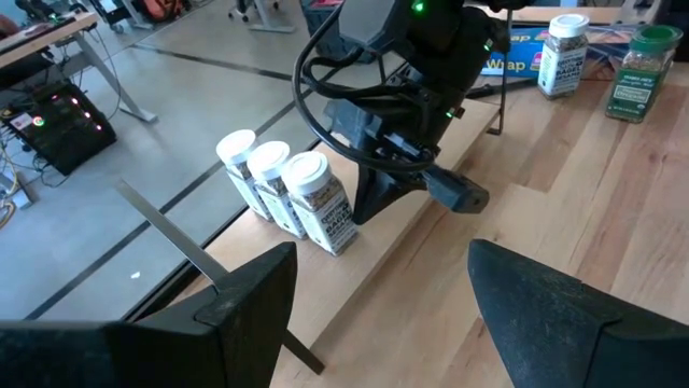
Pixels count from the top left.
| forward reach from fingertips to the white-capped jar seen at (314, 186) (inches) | 7.5 |
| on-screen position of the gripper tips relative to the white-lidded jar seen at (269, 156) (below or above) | below |
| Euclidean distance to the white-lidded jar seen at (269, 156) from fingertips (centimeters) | 24.9 |
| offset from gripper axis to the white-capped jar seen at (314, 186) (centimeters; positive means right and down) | -3.8, 4.0 |
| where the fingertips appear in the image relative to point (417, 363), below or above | above |
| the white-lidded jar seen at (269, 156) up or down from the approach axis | down |
